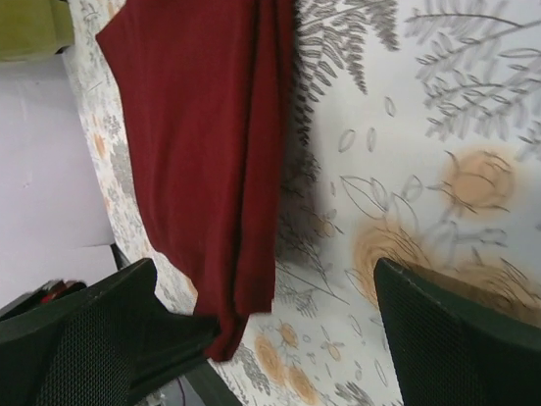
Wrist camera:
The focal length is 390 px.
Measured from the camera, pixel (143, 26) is 9.9 in away.
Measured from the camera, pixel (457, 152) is 4.7 in away.
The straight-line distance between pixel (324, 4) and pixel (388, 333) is 4.8 in.
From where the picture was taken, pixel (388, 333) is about 5.2 in away.
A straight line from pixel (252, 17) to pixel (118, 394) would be 5.7 in long.
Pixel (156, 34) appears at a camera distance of 9.6 in.
